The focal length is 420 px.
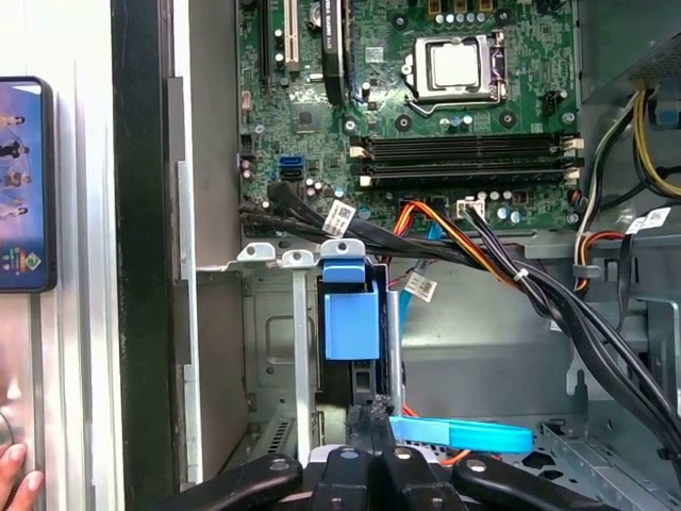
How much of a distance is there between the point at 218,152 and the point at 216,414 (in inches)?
6.04

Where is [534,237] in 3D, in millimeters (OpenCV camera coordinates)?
(143, -16, 308)

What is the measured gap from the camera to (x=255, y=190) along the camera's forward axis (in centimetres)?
30.5

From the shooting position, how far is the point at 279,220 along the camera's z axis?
26.0 cm

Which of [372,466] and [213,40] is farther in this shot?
[213,40]

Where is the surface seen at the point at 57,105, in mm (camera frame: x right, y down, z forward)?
(-225, -123, 332)

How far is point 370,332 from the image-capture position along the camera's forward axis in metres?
0.165

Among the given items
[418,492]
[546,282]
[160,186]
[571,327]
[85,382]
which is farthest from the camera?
[85,382]

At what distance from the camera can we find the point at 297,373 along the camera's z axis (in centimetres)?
16.9

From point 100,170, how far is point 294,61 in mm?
176

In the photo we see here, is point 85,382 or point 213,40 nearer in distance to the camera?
point 213,40

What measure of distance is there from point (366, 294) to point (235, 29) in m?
0.250

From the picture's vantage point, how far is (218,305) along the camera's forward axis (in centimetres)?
25.7

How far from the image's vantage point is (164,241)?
151mm

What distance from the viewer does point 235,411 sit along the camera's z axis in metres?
0.279

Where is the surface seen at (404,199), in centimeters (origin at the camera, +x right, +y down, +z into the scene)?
(4.5, -4.2, 29.4)

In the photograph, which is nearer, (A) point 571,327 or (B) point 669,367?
(A) point 571,327

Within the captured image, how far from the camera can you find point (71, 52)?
1.089 ft

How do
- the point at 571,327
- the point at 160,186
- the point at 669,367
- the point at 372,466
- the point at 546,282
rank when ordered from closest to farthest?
1. the point at 372,466
2. the point at 160,186
3. the point at 571,327
4. the point at 546,282
5. the point at 669,367

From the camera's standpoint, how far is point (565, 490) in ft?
0.324

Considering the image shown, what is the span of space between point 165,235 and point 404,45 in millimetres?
240

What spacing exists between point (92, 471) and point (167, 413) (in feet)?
0.836

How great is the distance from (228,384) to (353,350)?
13.5cm
